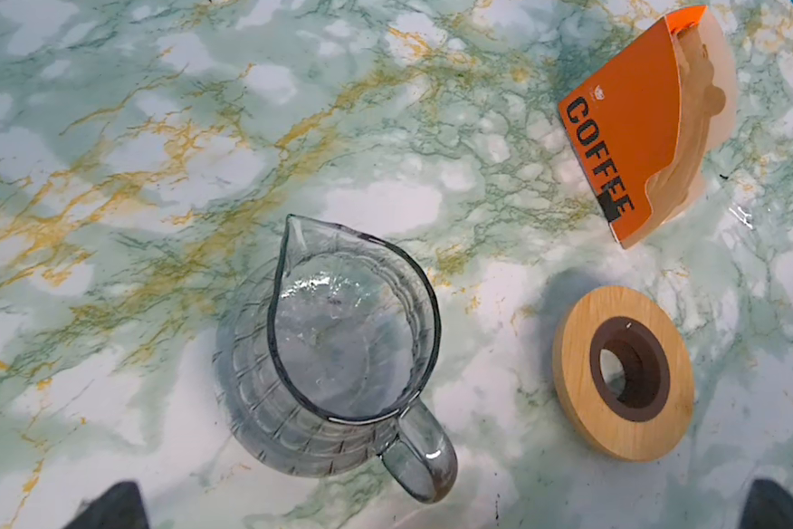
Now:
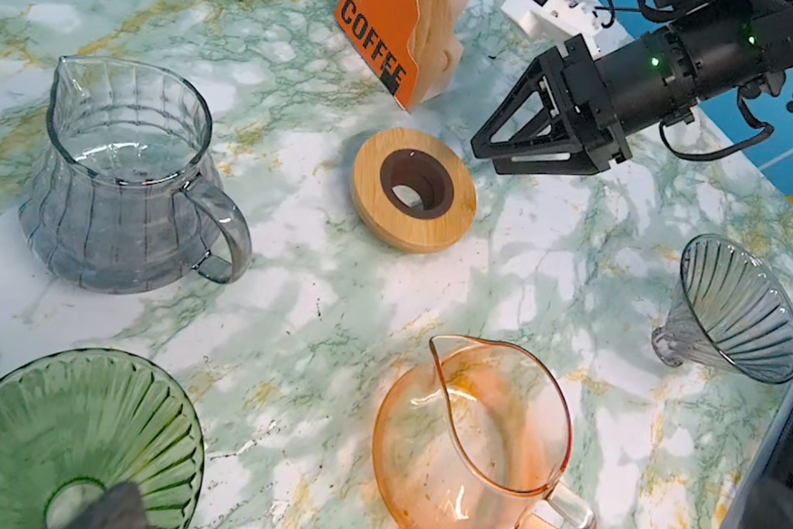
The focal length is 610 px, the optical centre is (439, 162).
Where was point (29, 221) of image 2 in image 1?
[220, 368]
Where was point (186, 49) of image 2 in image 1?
[397, 136]
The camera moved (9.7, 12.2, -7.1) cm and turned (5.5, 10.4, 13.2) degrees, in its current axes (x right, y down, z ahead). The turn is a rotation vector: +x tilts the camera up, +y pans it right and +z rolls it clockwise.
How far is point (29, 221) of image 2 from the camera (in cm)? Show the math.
Same point in image 1: (220, 368)
Lens distortion: small, but non-square pixels can throw off triangulation
Estimated depth ≈ 34.1 cm
